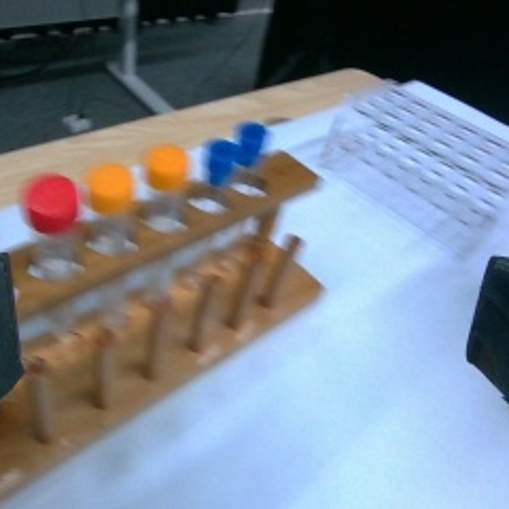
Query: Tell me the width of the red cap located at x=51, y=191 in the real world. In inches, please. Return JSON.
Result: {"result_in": 0.7}
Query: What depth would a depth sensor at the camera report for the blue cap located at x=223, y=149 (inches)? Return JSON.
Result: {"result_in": 8.7}
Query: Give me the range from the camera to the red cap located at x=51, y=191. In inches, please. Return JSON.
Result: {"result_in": 6.6}
